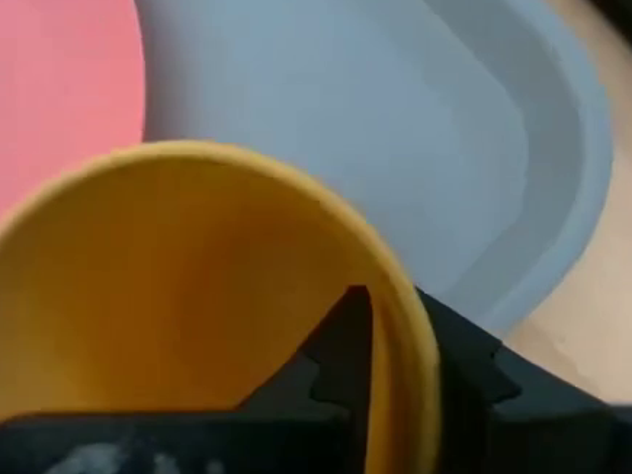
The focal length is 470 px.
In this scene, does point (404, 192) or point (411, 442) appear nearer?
point (411, 442)

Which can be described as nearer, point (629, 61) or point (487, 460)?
point (487, 460)

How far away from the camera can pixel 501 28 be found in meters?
0.151

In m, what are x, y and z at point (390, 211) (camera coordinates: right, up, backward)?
(0.026, 0.009, -0.165)

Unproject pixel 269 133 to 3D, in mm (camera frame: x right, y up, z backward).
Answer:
(-16, 37, -170)

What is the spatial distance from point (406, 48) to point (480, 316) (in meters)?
0.096

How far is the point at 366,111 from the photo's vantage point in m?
0.166

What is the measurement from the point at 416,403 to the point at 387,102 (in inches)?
4.63

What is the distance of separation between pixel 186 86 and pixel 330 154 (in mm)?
58

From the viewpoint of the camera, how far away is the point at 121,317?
0.119 meters

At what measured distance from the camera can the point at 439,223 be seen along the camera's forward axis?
164 millimetres

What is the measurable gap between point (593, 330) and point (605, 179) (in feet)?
0.183

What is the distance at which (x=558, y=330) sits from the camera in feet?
0.532

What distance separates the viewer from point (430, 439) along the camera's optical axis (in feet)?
0.237

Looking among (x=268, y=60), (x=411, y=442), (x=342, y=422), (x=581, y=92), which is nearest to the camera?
(x=342, y=422)

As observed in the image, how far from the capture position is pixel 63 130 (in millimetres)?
165

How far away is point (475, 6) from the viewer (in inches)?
6.05

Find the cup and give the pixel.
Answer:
(205, 288)
